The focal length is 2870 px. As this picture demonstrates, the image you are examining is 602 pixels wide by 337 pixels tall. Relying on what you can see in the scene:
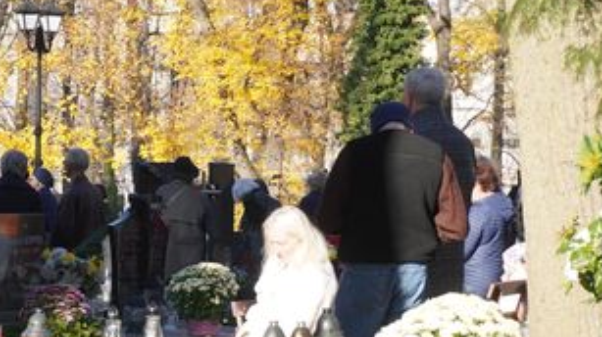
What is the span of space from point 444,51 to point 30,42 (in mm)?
16617

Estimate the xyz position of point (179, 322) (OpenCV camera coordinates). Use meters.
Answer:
(-0.93, 1.18, 21.95)

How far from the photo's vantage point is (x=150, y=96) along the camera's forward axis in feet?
181

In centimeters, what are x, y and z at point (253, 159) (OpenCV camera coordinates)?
(-87, -16, 5280)

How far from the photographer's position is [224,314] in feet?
72.0

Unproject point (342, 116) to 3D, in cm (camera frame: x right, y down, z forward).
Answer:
(64, -81, 4481)

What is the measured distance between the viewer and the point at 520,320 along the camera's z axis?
60.8 ft

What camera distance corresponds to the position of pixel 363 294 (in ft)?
48.4

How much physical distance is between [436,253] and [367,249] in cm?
112

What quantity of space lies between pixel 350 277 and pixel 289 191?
36189mm

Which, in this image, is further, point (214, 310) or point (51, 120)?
point (51, 120)

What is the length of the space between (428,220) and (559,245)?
2232 mm

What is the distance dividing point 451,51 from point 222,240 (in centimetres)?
2310

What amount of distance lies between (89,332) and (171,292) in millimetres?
2044

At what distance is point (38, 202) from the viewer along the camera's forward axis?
73.8ft

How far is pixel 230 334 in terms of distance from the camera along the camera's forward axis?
70.0 ft

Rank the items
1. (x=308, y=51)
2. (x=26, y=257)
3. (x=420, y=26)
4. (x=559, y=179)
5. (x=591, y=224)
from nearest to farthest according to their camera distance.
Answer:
(x=591, y=224)
(x=559, y=179)
(x=26, y=257)
(x=420, y=26)
(x=308, y=51)

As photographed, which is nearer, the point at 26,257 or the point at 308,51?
the point at 26,257

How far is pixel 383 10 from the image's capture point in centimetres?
4251

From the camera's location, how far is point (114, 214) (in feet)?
132

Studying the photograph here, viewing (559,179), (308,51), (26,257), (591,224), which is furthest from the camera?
(308,51)

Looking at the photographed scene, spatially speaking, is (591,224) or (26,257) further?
(26,257)

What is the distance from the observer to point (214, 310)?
21633mm
